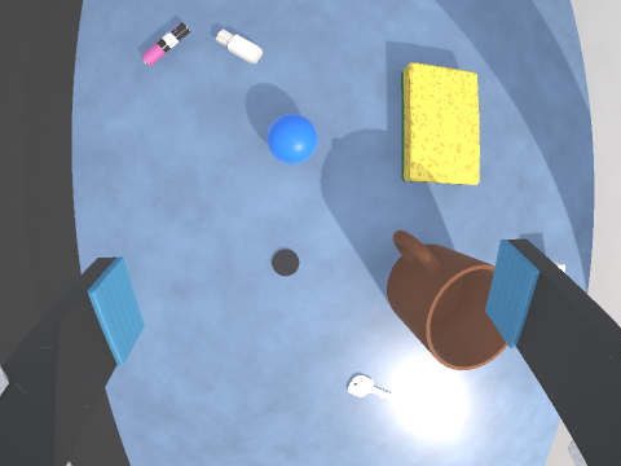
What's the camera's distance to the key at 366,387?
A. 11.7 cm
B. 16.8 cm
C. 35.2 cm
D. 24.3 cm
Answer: C. 35.2 cm
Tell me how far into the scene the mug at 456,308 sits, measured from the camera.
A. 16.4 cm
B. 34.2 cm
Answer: B. 34.2 cm
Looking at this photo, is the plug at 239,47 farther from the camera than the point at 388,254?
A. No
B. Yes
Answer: A. No
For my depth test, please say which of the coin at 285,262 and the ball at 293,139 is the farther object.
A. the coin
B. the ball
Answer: A. the coin
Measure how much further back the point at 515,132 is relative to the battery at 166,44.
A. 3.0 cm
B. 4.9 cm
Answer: B. 4.9 cm
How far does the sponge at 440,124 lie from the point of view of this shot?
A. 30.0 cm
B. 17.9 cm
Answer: A. 30.0 cm
